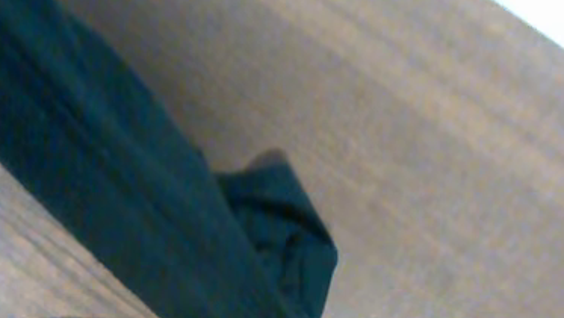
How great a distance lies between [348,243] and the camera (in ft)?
1.256

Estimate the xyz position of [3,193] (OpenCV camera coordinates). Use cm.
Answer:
(-20.1, 2.5, 35.1)

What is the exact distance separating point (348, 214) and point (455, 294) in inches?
4.17

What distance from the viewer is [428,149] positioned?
16.40 inches

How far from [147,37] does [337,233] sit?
0.221 m

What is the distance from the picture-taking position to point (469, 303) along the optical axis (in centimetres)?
38.4

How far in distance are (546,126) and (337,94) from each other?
195 mm

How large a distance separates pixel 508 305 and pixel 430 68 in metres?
0.210

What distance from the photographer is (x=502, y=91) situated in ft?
1.460

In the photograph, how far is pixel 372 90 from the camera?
424 mm

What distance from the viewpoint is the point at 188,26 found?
1.352 ft

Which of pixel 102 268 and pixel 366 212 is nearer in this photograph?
pixel 102 268

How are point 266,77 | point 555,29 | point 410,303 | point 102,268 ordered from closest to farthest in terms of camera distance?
1. point 102,268
2. point 410,303
3. point 266,77
4. point 555,29

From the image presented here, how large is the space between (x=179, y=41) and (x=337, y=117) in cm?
14.5

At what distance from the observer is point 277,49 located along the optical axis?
420 mm

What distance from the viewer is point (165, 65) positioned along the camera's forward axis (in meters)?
0.400

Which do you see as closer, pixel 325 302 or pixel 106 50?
pixel 325 302

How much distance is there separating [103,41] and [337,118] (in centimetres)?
20.0

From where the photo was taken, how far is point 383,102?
0.422 meters

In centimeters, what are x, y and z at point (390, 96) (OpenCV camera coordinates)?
(9.4, -5.4, 42.5)

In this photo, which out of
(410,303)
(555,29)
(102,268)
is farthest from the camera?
(555,29)

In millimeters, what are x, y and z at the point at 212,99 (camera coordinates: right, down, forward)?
(-56, -48, 398)
